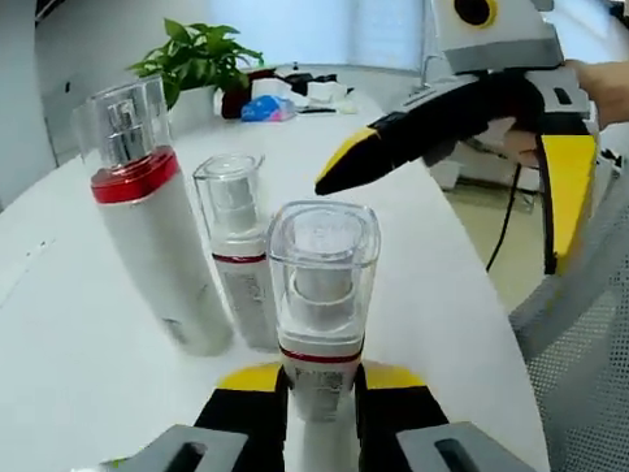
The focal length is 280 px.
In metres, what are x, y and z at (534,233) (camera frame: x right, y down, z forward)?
(1.707, -0.040, 1.625)

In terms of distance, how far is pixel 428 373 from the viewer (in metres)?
0.15

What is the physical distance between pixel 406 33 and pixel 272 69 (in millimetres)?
1357

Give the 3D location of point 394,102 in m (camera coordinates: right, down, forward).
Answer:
(0.608, -1.022, 1.858)

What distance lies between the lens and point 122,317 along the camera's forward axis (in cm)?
18.4

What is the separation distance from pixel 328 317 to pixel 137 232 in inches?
3.54

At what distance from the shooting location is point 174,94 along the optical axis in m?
0.60

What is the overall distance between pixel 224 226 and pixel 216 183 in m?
0.02

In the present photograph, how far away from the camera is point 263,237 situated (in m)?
0.12

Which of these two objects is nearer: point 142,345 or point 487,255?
point 142,345

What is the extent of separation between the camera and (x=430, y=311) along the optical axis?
0.19 meters

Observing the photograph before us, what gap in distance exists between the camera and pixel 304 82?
3.610 ft

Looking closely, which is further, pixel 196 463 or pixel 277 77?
pixel 277 77

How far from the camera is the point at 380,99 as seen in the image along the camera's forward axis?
6.085 feet

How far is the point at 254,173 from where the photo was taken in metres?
0.11

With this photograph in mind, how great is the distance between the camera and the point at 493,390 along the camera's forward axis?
13.3 centimetres

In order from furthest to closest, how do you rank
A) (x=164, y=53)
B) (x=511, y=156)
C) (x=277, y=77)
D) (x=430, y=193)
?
1. (x=277, y=77)
2. (x=164, y=53)
3. (x=430, y=193)
4. (x=511, y=156)

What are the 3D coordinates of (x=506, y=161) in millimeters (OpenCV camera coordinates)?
(1633, -648, 1869)

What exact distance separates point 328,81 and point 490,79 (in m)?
1.24

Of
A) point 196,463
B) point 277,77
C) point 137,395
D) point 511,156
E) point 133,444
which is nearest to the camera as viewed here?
point 196,463

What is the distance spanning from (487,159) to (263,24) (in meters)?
2.03

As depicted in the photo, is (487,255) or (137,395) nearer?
(137,395)

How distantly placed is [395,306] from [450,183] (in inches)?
80.33
